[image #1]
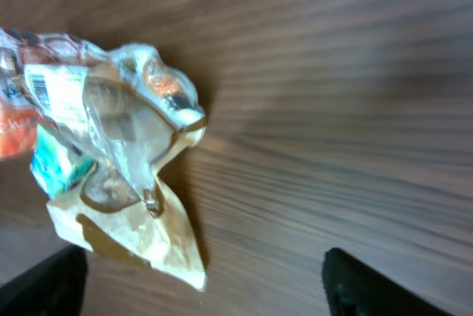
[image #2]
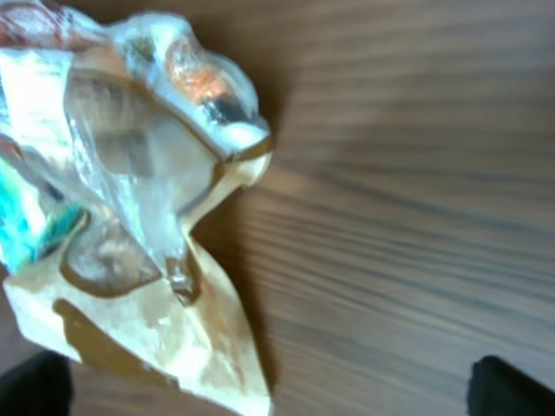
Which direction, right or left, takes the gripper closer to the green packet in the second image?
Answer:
left
